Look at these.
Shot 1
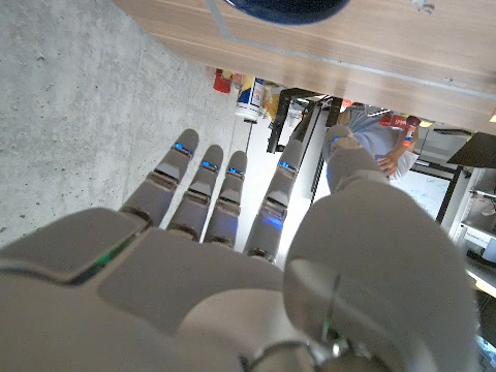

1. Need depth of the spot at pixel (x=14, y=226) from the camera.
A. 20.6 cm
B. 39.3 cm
B
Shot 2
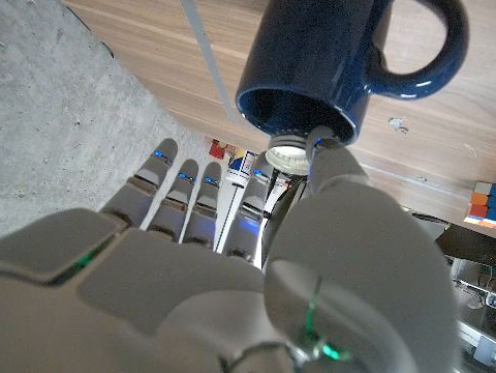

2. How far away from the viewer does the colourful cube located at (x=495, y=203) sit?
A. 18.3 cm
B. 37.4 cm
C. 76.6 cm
B
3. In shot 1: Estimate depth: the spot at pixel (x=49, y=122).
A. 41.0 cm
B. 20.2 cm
A
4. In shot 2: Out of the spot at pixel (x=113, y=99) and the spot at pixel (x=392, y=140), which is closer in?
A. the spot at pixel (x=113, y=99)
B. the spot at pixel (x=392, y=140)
B
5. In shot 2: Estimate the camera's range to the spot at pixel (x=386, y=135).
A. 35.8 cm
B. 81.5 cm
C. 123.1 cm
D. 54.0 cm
A
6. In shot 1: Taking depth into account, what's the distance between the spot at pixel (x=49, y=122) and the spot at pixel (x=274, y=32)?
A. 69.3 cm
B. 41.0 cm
B
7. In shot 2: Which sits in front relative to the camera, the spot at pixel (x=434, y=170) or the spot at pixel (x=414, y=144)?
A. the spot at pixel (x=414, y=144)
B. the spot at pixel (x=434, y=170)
A
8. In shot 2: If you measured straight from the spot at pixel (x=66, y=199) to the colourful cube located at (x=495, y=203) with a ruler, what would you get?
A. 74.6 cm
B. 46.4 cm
A
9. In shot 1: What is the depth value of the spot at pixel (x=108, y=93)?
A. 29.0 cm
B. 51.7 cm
B
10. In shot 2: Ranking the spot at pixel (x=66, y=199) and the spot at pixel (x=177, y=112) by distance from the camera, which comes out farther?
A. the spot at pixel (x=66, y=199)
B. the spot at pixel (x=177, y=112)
B
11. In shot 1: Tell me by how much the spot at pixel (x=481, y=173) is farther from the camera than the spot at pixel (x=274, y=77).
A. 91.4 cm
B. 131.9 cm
B
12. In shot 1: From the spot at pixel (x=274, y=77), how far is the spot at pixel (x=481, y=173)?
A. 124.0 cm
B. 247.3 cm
B
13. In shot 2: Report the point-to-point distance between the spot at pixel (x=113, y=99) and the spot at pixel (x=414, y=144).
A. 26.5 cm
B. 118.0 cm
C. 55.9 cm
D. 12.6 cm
C
